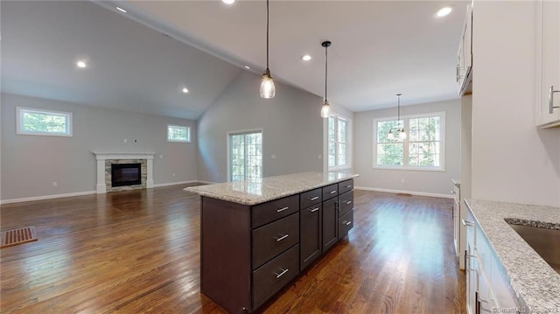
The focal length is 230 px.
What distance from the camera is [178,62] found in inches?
239

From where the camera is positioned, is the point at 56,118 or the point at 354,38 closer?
the point at 354,38

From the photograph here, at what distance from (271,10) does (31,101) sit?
697cm

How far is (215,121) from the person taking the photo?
844 centimetres

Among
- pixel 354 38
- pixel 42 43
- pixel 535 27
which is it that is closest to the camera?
pixel 535 27

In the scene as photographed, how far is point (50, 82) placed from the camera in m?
5.41

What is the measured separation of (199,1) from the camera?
231 centimetres

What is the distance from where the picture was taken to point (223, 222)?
174 cm

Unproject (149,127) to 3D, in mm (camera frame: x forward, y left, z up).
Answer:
(7980, 4569, 1039)

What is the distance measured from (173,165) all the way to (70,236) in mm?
5538

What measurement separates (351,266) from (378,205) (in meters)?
3.07

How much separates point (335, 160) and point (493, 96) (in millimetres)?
5384

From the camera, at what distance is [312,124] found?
605 centimetres

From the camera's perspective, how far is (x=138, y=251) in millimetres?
2791

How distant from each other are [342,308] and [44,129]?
26.4 feet

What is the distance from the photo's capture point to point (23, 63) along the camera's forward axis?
473 centimetres

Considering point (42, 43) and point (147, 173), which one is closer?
point (42, 43)

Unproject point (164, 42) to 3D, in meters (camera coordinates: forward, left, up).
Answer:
(5.26, 2.65, 2.64)

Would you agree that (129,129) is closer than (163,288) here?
No

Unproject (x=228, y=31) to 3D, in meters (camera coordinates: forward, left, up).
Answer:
(2.85, 0.64, 1.57)

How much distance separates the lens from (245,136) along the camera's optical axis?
7.63 metres

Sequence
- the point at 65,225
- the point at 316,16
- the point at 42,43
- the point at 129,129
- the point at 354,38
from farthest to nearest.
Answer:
the point at 129,129 → the point at 42,43 → the point at 65,225 → the point at 354,38 → the point at 316,16

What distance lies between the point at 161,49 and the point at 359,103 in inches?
209
